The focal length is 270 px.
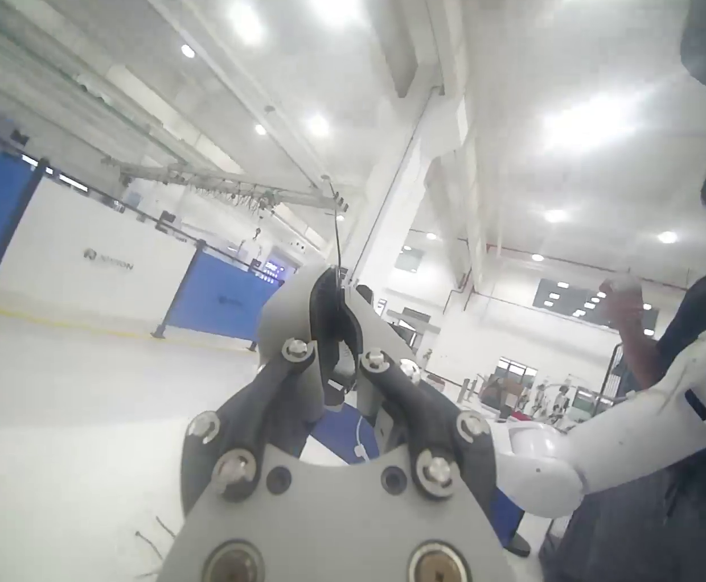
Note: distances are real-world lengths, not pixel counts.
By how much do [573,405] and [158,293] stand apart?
8.028 metres

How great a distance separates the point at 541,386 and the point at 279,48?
8382 mm

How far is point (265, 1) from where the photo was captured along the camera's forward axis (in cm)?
318.6

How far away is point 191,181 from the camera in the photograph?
17.164 ft

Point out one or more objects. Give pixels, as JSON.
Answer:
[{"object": "zip tie", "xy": [336, 236]}, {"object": "loose zip ties", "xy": [150, 542]}]

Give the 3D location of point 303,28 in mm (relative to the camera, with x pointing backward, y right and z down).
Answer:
(-3562, -686, -3646)

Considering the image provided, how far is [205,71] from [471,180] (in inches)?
219.39

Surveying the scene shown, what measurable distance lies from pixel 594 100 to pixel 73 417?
278.34 inches

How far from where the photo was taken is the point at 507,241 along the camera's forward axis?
771.3 cm

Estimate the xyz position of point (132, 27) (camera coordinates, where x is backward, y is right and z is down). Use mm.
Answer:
(-3298, -3070, -3701)

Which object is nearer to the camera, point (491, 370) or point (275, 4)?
point (275, 4)

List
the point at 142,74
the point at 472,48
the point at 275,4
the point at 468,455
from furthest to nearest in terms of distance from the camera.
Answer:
the point at 472,48 → the point at 142,74 → the point at 275,4 → the point at 468,455

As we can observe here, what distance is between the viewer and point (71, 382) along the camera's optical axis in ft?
4.971

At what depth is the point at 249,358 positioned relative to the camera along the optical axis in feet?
11.759

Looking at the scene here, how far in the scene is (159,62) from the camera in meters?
3.826

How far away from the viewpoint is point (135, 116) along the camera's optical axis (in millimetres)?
4210

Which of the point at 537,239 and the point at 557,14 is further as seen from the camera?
the point at 537,239

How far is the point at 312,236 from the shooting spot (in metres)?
6.443
